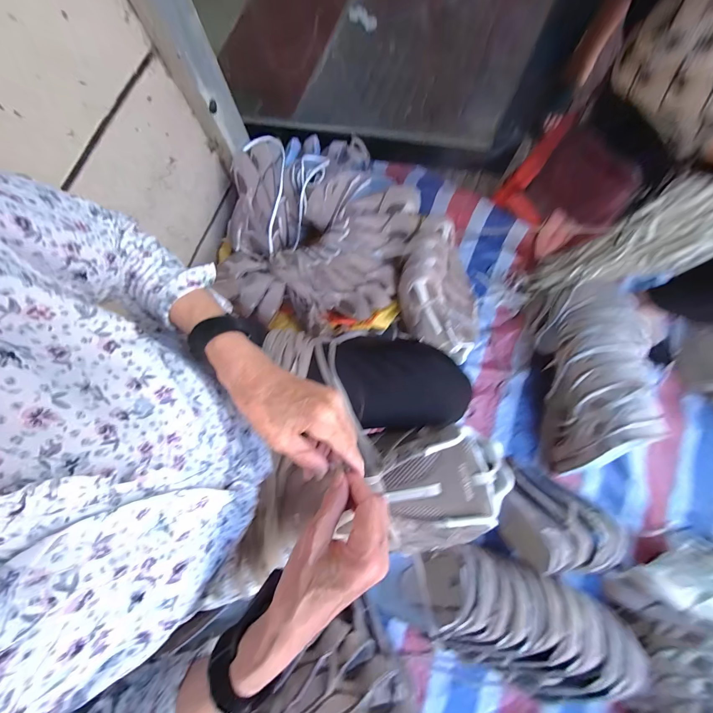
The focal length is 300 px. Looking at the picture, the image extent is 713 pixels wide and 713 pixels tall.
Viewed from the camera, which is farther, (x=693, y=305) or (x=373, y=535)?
(x=693, y=305)

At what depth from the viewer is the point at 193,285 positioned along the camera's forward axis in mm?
299

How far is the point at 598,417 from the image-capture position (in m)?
0.675

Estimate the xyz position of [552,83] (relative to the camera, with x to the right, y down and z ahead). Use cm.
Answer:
(57.8, -80.9, 89.7)

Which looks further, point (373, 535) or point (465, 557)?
point (465, 557)

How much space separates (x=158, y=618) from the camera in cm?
24.2

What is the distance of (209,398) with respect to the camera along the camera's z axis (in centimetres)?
28.3

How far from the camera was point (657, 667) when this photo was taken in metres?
0.632

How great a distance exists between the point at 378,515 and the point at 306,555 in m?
0.067

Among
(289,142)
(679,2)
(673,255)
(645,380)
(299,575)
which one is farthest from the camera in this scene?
(289,142)

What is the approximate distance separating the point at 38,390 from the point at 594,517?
2.884ft

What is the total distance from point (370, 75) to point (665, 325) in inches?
47.87

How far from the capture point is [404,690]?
599 millimetres

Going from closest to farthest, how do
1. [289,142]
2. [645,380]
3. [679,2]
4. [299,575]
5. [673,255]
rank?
[299,575] → [679,2] → [673,255] → [645,380] → [289,142]

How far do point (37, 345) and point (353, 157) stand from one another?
893 millimetres

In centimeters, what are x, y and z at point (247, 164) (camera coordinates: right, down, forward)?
(-26.0, -46.0, 72.7)

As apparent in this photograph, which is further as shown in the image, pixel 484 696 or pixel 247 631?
pixel 484 696

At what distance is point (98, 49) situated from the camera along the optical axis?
1.488ft

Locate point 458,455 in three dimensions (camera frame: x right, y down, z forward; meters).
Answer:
(0.117, 0.113, 0.346)

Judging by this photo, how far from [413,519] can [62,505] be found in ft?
0.993

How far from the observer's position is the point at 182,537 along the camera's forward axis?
24.4 centimetres

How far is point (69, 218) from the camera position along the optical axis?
0.234 m

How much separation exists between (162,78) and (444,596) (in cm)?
117.6
